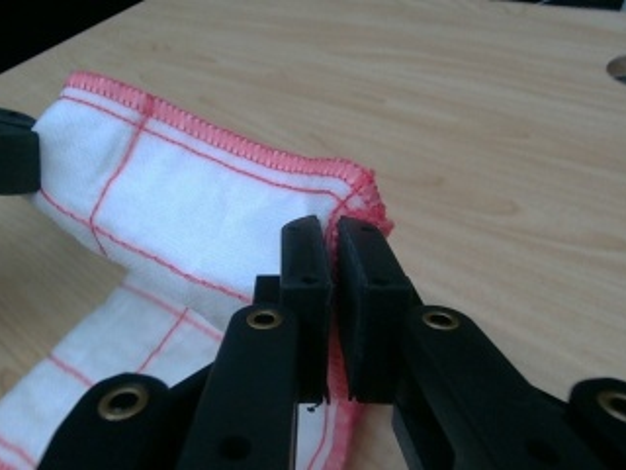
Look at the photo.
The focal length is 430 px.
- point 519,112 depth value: 29 cm
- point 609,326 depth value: 18 cm
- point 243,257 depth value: 11 cm
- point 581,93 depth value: 29 cm
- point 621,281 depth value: 20 cm
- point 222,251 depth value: 11 cm
